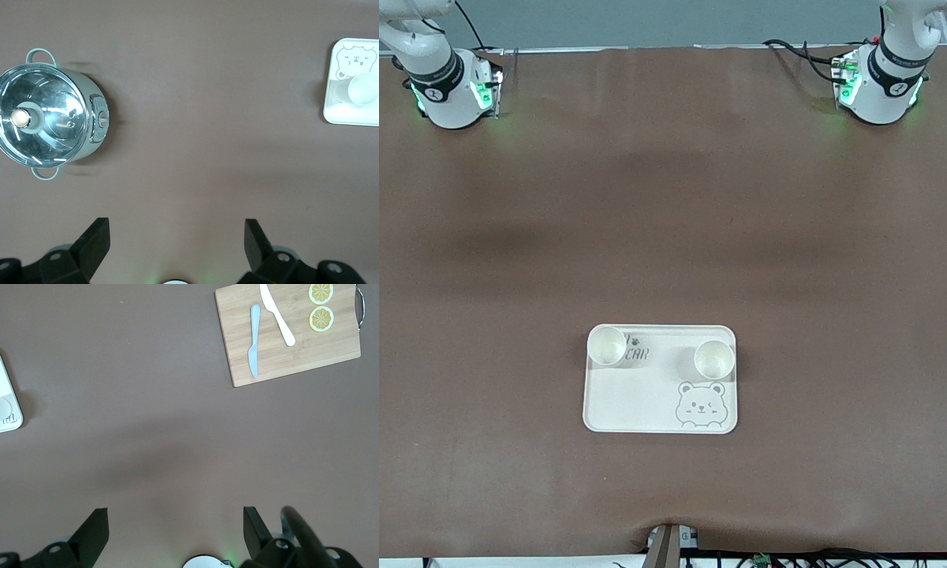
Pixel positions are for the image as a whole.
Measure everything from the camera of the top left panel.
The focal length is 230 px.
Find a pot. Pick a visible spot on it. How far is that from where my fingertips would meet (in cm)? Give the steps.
Where the fingertips would meet: pixel (176, 231), depth ≈ 16.4 cm
Pot: pixel (50, 114), depth ≈ 58.7 cm
Ahead = object depth - fingertip depth = 58.7 - 16.4 = 42.3 cm
Right of the fingertips ≈ -35.4 cm
Down from the fingertips ≈ -14.0 cm
Straight-line distance = sqrt(ahead^2 + right^2 + down^2) = sqrt(42.3^2 + (-35.4)^2 + (-14.0)^2) = 56.9 cm
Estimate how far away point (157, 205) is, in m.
0.69
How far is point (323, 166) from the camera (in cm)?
64.9
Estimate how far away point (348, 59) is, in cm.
60.1
